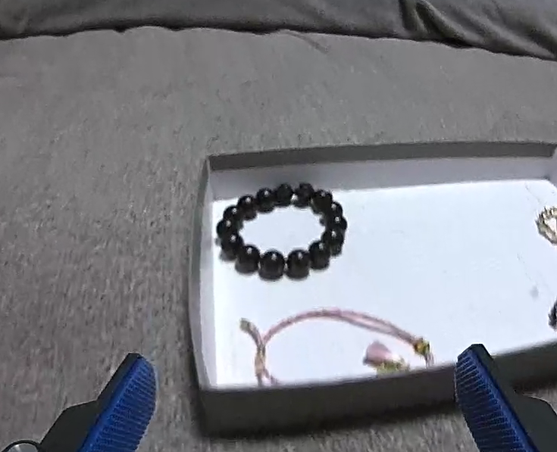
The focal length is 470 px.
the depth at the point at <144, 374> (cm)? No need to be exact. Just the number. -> 11
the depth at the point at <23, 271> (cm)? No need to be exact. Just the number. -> 26
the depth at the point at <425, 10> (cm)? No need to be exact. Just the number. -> 68
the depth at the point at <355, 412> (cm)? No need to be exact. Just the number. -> 18
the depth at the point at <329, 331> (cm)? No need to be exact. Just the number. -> 24
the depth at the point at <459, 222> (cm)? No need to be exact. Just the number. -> 31
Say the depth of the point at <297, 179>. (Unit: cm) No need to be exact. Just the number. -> 33
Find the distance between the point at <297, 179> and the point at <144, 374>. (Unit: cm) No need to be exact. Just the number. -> 24
